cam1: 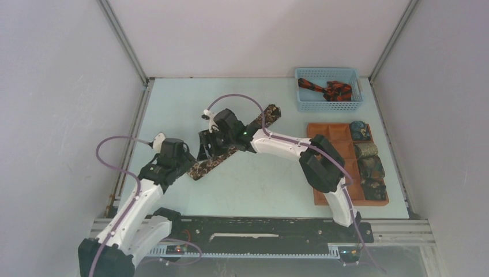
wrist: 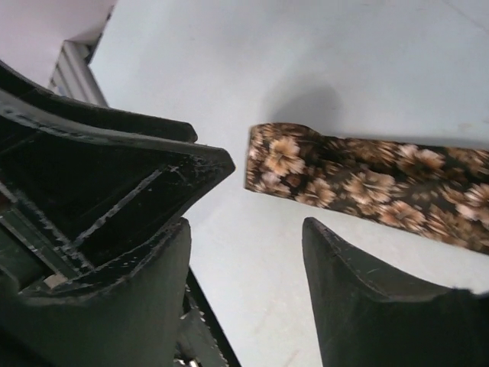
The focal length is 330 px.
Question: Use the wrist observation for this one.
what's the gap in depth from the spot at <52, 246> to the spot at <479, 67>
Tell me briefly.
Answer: My estimate is 5.8 centimetres.

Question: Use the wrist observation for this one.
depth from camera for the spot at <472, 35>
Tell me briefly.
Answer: Estimated at 17.7 centimetres.

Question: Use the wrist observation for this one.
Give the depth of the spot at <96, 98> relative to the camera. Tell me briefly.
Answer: The spot at <96, 98> sits about 43.3 centimetres away.

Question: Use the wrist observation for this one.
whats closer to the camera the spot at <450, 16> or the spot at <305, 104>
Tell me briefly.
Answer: The spot at <450, 16>.

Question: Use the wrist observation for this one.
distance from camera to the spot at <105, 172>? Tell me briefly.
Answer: Roughly 13.3 centimetres from the viewpoint.

